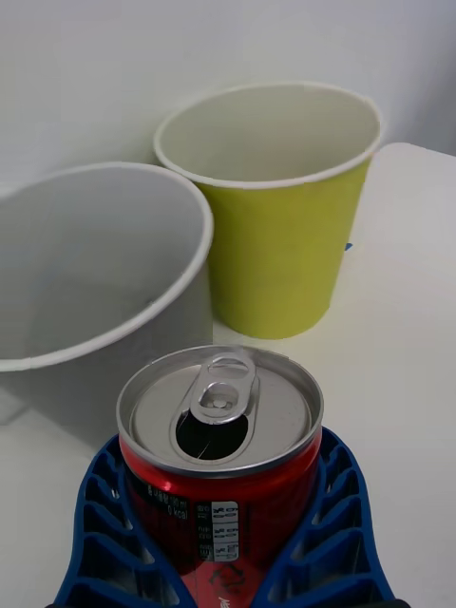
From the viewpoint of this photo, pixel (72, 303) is 37.4 cm away.
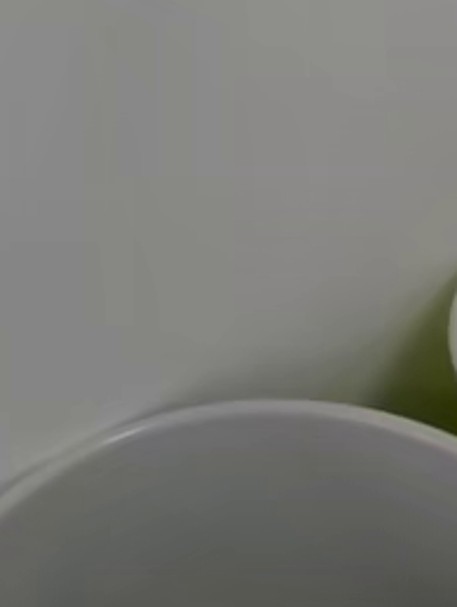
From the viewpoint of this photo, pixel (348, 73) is 30.5 cm away.
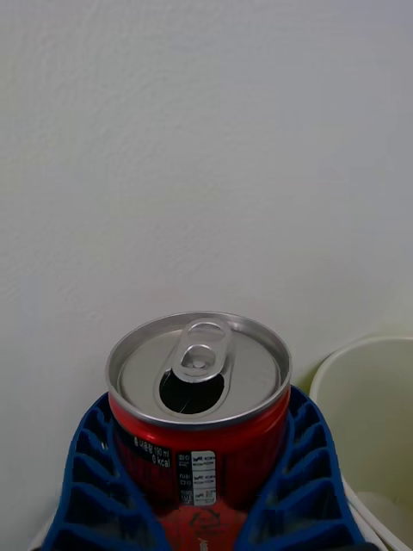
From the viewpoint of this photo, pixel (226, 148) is 19.0 cm away.
